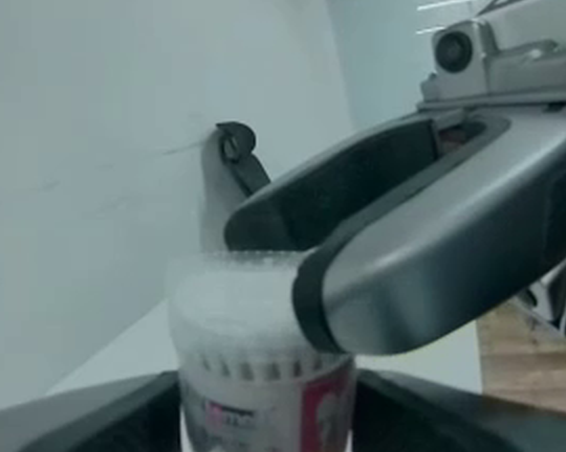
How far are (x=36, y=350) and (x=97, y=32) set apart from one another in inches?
35.21

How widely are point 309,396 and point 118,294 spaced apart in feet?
2.960

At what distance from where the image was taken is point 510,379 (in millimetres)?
1110

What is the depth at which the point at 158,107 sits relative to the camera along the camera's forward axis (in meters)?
1.001

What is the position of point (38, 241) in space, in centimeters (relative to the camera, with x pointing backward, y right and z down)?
(-62.8, -57.2, 3.9)

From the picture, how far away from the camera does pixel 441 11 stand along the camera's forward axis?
199.1 cm

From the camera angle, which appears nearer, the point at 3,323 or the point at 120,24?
the point at 3,323

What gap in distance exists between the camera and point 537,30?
88 millimetres

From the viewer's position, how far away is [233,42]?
1.457 meters

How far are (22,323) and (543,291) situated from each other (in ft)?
2.801

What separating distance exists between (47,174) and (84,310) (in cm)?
36.0

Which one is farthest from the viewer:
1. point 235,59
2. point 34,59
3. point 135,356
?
point 235,59

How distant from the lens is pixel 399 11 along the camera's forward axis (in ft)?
6.856

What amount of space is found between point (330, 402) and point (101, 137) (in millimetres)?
941

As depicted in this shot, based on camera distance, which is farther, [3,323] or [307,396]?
[3,323]

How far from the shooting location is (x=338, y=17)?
2244 millimetres

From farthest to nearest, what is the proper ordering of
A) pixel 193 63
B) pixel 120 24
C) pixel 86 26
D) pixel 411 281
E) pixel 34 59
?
pixel 193 63, pixel 120 24, pixel 86 26, pixel 34 59, pixel 411 281

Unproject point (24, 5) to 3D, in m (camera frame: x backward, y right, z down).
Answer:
(-0.557, -0.653, -0.563)

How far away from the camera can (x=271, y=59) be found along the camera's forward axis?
1.827 metres

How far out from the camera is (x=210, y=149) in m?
1.255

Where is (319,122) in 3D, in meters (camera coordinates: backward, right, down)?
(-2.554, 0.309, -0.867)

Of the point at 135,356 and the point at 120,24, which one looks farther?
the point at 120,24

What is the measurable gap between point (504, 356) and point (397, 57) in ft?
7.118
